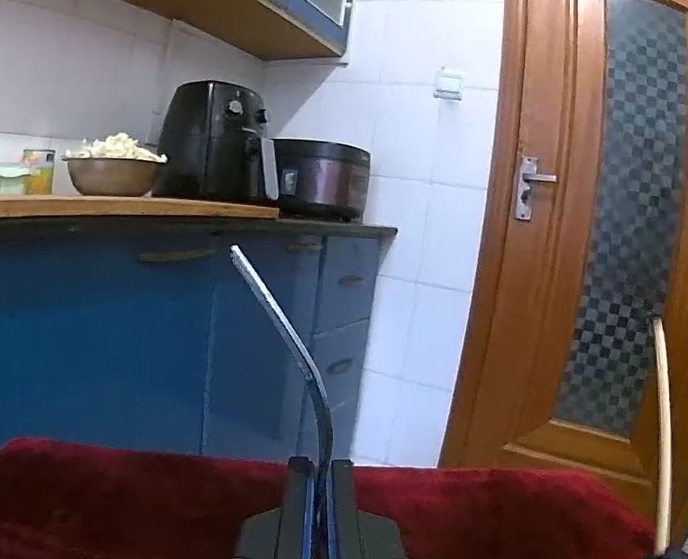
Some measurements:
viewer distance to the point at <357, 409> (feet) = 5.1
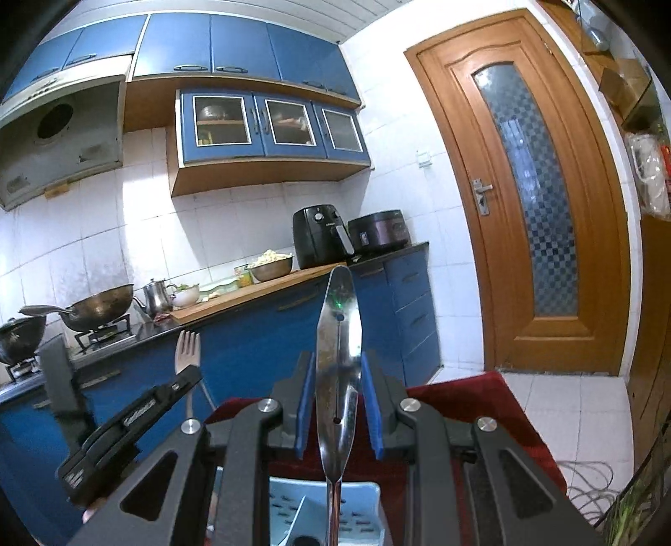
viewer distance to the point at <250, 243> (feet) = 4.1
